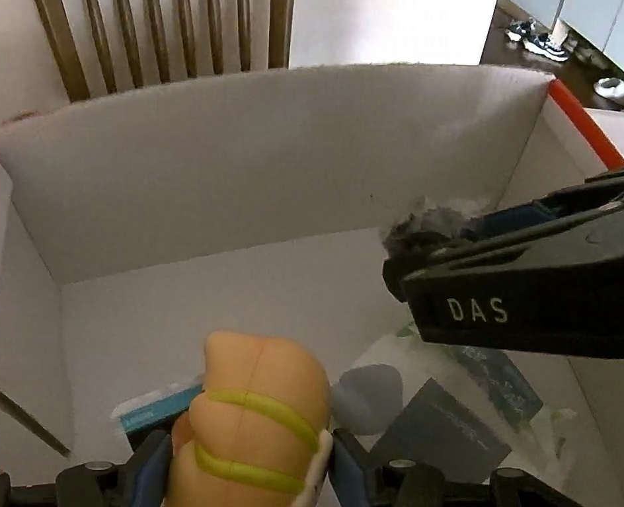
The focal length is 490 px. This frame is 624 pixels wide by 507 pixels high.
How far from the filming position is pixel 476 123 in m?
0.244

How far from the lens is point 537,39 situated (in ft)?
7.005

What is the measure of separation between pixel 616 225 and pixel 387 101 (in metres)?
0.139

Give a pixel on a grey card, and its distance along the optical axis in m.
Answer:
(447, 432), 0.180 m

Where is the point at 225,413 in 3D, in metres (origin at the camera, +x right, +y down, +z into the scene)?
(-0.023, 0.043, 0.127)

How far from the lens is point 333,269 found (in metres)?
0.273

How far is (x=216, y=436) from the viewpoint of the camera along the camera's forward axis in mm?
123

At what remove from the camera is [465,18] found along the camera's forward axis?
1085 mm

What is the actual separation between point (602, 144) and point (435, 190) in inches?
3.99

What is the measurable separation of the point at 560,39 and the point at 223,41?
6.890 ft

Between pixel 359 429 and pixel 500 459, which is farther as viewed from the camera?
pixel 359 429

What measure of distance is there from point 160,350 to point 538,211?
185 mm

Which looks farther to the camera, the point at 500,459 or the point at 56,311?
the point at 56,311

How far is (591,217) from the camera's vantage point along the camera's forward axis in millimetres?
114

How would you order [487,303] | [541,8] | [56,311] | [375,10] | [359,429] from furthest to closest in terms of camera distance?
[541,8], [375,10], [56,311], [359,429], [487,303]

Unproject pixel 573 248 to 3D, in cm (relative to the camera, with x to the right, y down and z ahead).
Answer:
(5.7, -0.3, 9.8)

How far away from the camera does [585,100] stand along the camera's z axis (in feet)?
6.471

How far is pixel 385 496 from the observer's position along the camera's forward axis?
0.095 m
